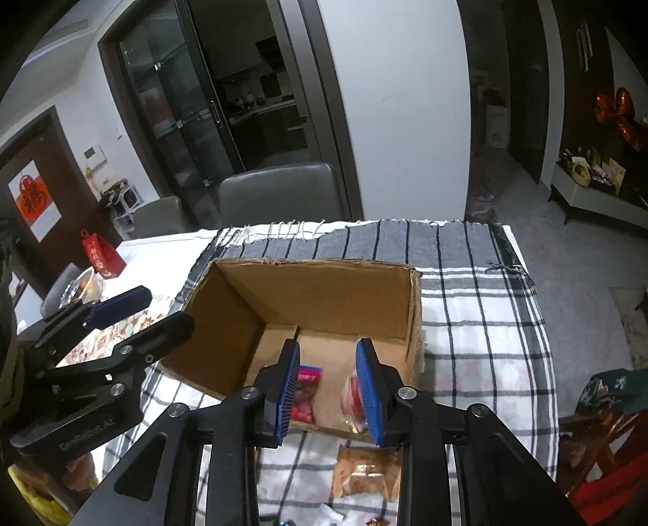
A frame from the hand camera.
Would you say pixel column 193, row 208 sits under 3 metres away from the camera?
Yes
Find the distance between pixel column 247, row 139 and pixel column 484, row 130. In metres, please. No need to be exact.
Approximately 3.0 metres
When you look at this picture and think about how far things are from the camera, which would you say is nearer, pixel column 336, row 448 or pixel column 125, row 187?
Pixel column 336, row 448
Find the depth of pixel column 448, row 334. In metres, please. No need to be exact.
Approximately 0.3 metres
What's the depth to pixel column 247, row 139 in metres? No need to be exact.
Approximately 2.8 metres
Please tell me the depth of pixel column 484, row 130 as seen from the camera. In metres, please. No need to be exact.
Approximately 2.2 metres
